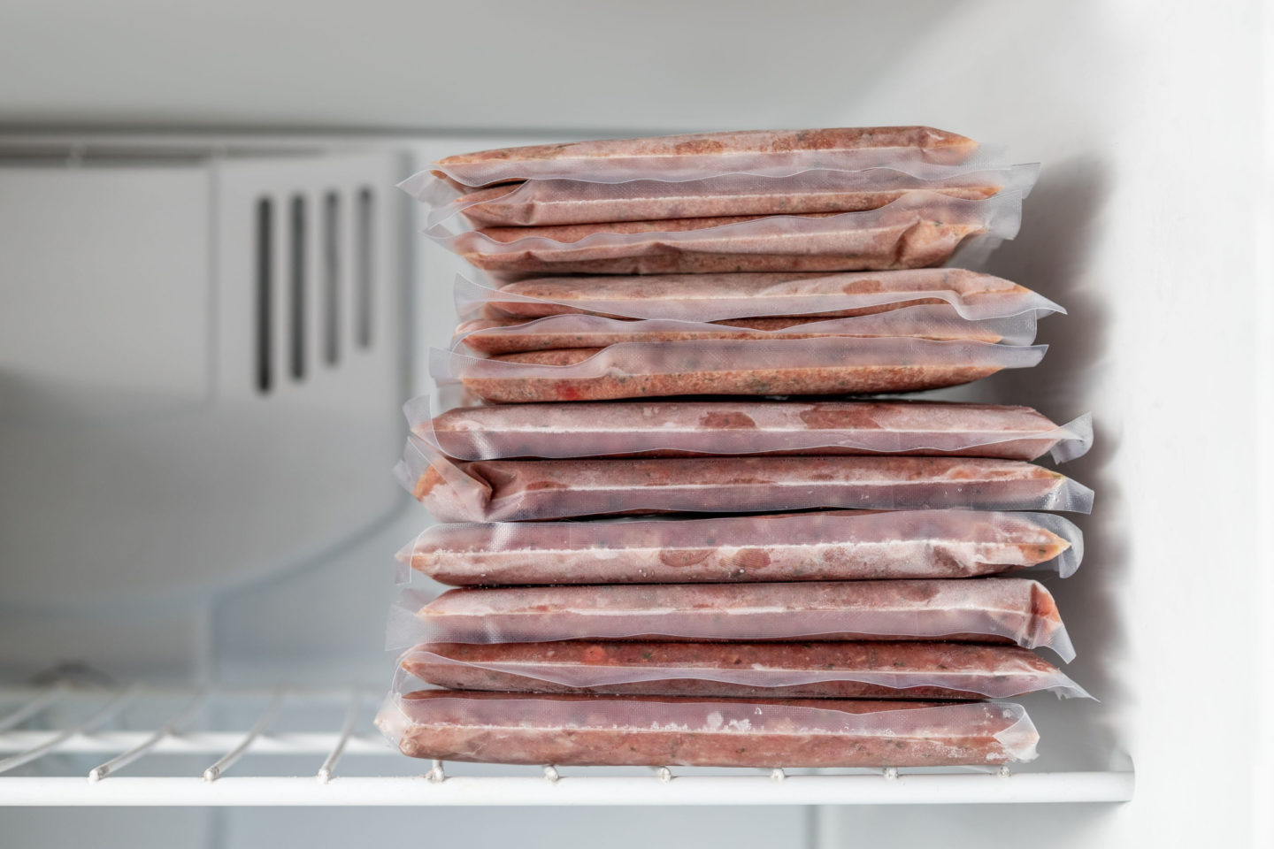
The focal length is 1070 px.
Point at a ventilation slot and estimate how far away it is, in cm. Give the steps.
Pixel: (264, 294)
Edges: (264, 197), (264, 391)
Size in the image = 391 - 197 = 194 px
Actual size ≈ 7.6 cm
Distance from the camera = focal length × actual size / size in the image = 1070 × 7.6 / 194 = 41.9 cm
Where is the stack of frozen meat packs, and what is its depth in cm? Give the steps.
Pixel: (730, 458)
Edges: (409, 753), (1031, 168)
Size in the image = √((1031 - 409)² + (753 - 168)²) = 854 px
Actual size ≈ 21.3 cm
Distance from the camera = focal length × actual size / size in the image = 1070 × 21.3 / 854 = 26.7 cm
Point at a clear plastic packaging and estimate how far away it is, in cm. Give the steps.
Pixel: (726, 483)
Edges: (405, 483), (1083, 487)
Size in the image = √((1083 - 405)² + (487 - 483)²) = 678 px
Actual size ≈ 16.9 cm
Distance from the camera = focal length × actual size / size in the image = 1070 × 16.9 / 678 = 26.7 cm
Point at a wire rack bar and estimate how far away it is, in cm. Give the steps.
Pixel: (149, 739)
Edges: (90, 780), (207, 698)
Size in the image = √((207 - 90)² + (780 - 698)²) = 143 px
Actual size ≈ 4.1 cm
Distance from the camera = focal length × actual size / size in the image = 1070 × 4.1 / 143 = 30.7 cm
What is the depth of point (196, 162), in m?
0.42
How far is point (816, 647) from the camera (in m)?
0.27
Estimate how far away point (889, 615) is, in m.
0.26
